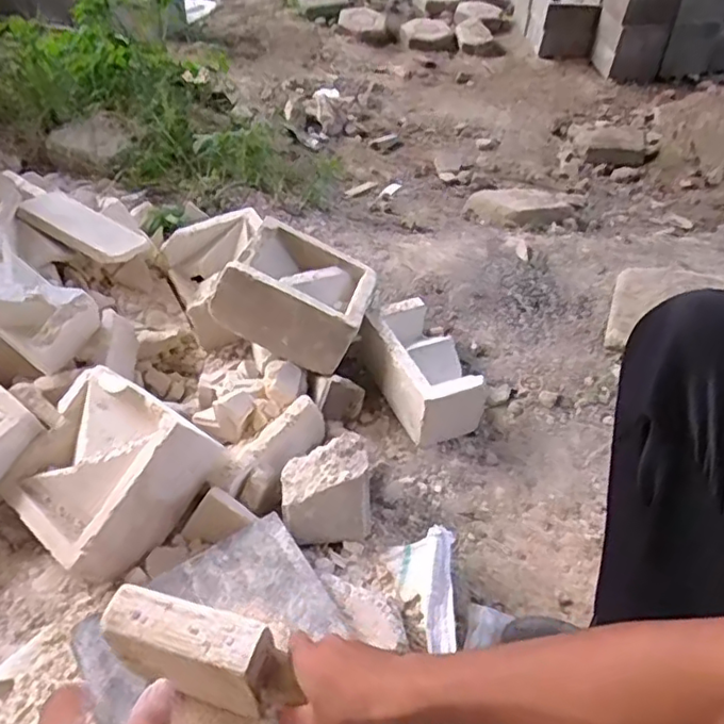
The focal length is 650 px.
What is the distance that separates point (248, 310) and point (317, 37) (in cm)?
195.7

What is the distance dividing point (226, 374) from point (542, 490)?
47.6 cm

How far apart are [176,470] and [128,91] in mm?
1246

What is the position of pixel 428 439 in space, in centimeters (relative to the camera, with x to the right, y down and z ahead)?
(9.4, 10.9, 91.7)

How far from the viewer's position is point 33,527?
2.480ft

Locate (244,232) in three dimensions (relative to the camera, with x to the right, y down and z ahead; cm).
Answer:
(-20.8, -22.9, 115.3)

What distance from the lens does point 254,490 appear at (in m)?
0.795

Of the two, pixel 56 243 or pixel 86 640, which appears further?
pixel 56 243

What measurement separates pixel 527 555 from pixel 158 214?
0.871 metres

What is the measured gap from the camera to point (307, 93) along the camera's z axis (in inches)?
85.55

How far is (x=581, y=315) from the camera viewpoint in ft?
3.594

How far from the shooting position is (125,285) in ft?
3.695

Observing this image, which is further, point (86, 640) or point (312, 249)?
point (312, 249)

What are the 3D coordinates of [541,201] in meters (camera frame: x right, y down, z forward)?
(0.439, -0.392, 1.593)

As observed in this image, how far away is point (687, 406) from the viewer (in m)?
0.424

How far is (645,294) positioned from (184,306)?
2.503 ft

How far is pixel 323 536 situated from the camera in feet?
2.574

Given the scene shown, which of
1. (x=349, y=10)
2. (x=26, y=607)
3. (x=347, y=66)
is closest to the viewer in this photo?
(x=26, y=607)

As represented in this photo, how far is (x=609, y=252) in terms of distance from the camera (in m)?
1.254

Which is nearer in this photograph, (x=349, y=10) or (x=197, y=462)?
(x=197, y=462)

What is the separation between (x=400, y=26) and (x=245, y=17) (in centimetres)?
60.9

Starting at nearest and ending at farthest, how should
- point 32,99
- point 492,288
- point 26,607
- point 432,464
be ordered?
1. point 26,607
2. point 432,464
3. point 492,288
4. point 32,99

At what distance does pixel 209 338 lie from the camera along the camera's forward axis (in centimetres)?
107.2
